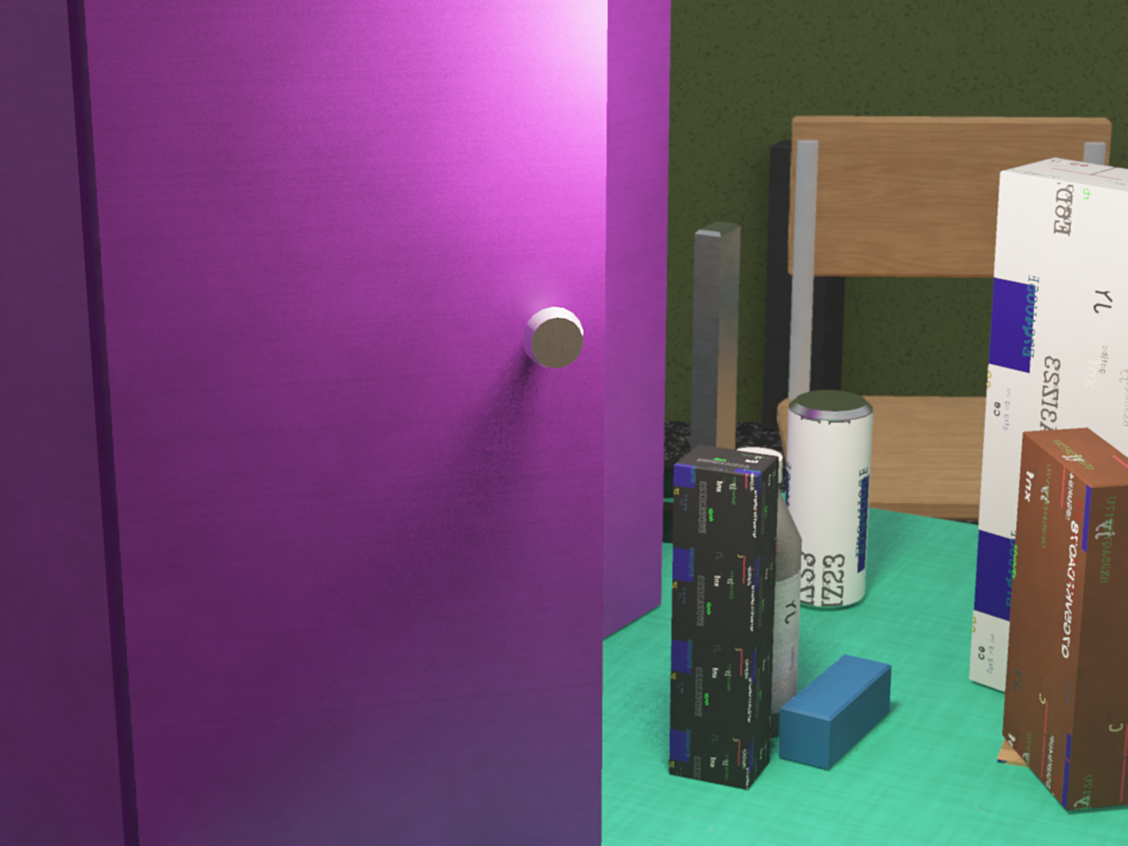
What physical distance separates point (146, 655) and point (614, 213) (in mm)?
420

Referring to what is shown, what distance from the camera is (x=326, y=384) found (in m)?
1.005

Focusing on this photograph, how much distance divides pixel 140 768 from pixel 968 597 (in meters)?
0.614

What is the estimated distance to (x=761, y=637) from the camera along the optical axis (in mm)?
1175

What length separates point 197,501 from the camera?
39.70 inches

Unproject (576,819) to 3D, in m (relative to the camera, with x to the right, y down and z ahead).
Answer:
(0.006, 0.196, 1.103)

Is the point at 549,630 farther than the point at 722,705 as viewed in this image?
No

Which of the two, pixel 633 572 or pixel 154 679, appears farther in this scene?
pixel 633 572

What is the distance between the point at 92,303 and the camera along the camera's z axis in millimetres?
981

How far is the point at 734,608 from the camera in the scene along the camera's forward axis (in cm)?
116.0

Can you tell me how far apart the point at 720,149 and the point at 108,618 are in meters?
3.363

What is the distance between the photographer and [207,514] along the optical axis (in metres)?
1.011

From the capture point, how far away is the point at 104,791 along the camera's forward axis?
1.059 m

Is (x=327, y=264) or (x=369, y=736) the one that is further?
(x=369, y=736)

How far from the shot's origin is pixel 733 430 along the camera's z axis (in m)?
2.651

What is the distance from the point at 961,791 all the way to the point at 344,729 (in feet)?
1.134

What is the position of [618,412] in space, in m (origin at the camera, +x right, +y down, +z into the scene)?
(0.033, -0.007, 1.340)
